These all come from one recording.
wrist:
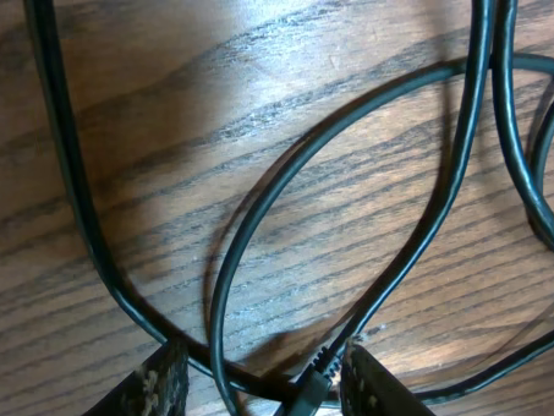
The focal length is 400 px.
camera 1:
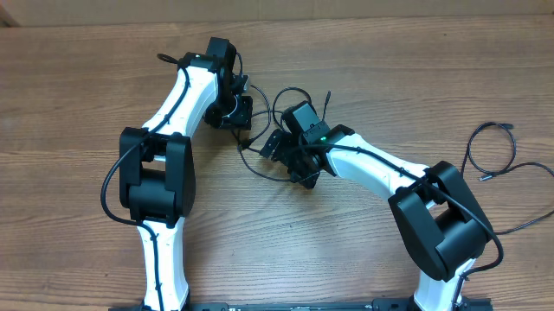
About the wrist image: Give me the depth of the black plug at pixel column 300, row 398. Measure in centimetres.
12.7
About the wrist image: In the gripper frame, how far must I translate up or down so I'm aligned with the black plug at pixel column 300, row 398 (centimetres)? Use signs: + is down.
3.5
